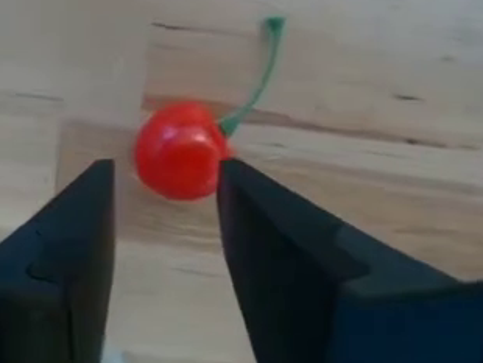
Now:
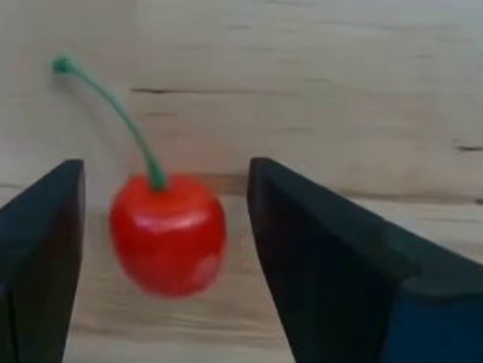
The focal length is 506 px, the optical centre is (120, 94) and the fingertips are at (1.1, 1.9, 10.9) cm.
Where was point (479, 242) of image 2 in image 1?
[404, 174]
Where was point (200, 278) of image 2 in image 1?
[200, 187]
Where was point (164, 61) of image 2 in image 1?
[180, 3]
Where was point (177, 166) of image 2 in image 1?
[180, 90]
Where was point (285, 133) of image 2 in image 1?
[269, 72]
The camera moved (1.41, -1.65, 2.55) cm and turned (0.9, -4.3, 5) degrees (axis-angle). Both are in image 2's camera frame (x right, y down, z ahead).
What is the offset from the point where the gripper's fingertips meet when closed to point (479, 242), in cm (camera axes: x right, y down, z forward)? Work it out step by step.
Match in image 1: (404, 174)
Lens distortion: small
With the camera's turn undone = (404, 174) rotated by (-0.9, 4.3, -5) degrees = (464, 158)
Disparity in y = 158 - 242 = -84 px
Pixels from centre = 158 - 94 = 64 px
Depth = (focal length * move down - pixels from centre * move ahead) / disparity = (506 * (-1.65) - 64 * 2.55) / (-84) = (-834.9 - 163.2) / (-84) = -998.1 / (-84) = 11.9 cm
Right of the camera = (x - centre x) * depth / focal length = (479 - 120) * 11.9 / 506 = 8.4 cm
Down from the camera = (y - centre y) * depth / focal length = (242 - 94) * 11.9 / 506 = 3.5 cm
Offset = (right, down, depth) - fingertips = (8.4, 3.5, 11.9) - (1.1, 1.9, 10.9) = (7.3, 1.6, 1.0) cm
Would the fingertips close on that exact spot? no
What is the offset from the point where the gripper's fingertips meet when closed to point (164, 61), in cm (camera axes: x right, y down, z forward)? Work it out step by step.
Match in image 1: (180, 3)
Lens distortion: small
With the camera's turn undone = (180, 3) rotated by (-0.9, 4.3, -5) degrees = (211, 4)
Disparity in y = 4 - 61 = -57 px
Pixels from centre = 4 - 94 = -90 px
Depth = (focal length * move down - pixels from centre * move ahead) / disparity = (506 * (-1.65) - (-90) * 2.55) / (-57) = (-834.9 - (-229.5)) / (-57) = -605.4 / (-57) = 10.6 cm
Right of the camera = (x - centre x) * depth / focal length = (164 - 120) * 10.6 / 506 = 0.9 cm
Down from the camera = (y - centre y) * depth / focal length = (61 - 94) * 10.6 / 506 = -0.7 cm
Offset = (right, down, depth) - fingertips = (0.9, -0.7, 10.6) - (1.1, 1.9, 10.9) = (-0.2, -2.6, -0.3) cm
Would the fingertips close on that exact spot? no
